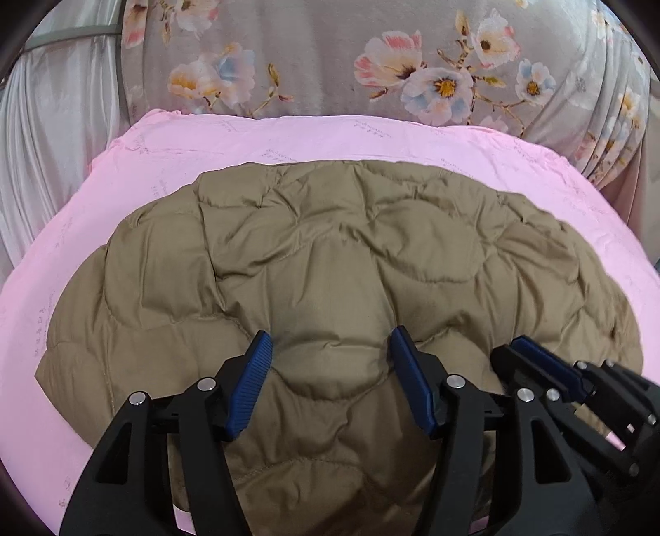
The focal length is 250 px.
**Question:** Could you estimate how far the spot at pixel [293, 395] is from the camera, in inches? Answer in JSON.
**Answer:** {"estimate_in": 4.2}

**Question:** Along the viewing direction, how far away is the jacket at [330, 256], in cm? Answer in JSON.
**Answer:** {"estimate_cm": 14.8}

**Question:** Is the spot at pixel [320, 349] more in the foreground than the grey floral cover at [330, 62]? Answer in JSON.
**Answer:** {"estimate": true}

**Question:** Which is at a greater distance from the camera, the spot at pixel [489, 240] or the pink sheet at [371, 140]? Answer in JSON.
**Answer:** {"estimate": "pink sheet at [371, 140]"}

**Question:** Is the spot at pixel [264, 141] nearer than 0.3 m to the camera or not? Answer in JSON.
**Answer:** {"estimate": false}

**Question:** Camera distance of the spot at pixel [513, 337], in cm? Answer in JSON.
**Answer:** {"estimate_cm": 11.7}

